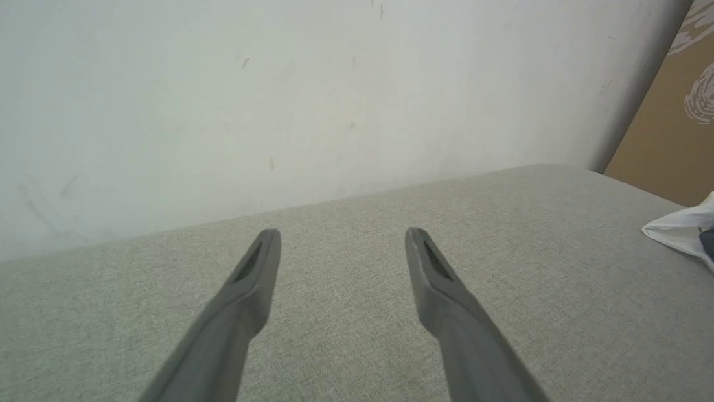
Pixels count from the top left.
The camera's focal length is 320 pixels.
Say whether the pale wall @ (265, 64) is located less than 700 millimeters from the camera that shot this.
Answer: yes
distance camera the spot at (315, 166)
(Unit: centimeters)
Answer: roughly 48.8 centimeters
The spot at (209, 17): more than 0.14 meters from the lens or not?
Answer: yes
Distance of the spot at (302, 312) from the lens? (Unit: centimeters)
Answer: roughly 20.4 centimeters
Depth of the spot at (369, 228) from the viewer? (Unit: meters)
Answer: roughly 0.298 meters
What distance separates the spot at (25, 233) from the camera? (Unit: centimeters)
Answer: roughly 33.2 centimeters
